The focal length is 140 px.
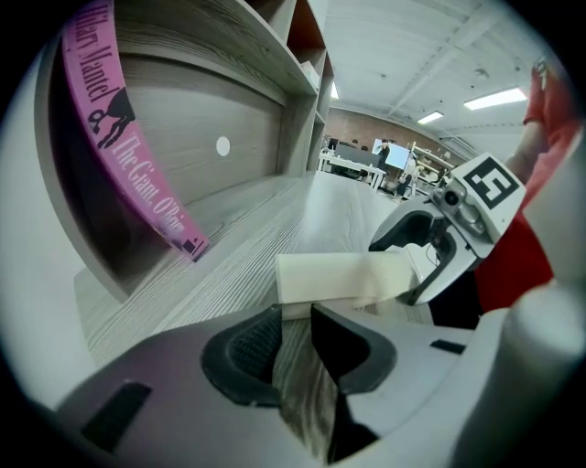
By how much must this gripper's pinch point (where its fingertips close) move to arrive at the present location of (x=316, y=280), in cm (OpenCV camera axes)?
(1.3, -1.0, 1.6)

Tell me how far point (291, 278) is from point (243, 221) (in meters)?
0.148

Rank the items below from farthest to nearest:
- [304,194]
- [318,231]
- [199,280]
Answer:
1. [304,194]
2. [318,231]
3. [199,280]

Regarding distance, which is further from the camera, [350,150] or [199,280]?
[350,150]

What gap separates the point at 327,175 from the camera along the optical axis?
2.388ft

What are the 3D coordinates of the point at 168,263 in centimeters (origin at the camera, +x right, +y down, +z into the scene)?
(-14.9, 3.5, 13.0)

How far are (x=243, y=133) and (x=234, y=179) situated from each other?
0.137m

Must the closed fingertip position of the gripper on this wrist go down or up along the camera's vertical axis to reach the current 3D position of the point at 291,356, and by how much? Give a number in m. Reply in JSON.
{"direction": "down", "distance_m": 0.040}

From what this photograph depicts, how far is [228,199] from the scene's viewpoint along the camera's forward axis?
0.959 feet

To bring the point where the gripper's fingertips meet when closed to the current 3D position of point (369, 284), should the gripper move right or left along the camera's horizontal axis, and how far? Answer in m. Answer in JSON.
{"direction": "right", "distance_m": 0.071}

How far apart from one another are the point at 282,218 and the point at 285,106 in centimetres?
50.9

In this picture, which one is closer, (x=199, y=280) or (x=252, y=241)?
(x=199, y=280)

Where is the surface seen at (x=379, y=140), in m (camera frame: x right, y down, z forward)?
(2.539, -2.806, 3.242)

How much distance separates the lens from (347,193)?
48.4cm

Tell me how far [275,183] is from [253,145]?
14.4cm

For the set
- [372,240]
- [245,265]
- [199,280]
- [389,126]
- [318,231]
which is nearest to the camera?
[199,280]

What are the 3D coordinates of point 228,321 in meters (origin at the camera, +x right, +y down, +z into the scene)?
(-0.039, 0.051, 0.069)

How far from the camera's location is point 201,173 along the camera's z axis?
26.4 cm

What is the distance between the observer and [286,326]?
0.352ft

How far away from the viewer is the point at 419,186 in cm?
263.2

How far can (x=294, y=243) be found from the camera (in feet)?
0.658

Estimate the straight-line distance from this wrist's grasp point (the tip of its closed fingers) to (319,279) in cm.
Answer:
2.5

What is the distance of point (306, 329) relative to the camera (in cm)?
10.5

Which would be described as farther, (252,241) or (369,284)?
(252,241)

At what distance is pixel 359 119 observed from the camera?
3.199 metres

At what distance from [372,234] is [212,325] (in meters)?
0.288

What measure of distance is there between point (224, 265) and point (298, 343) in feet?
0.365
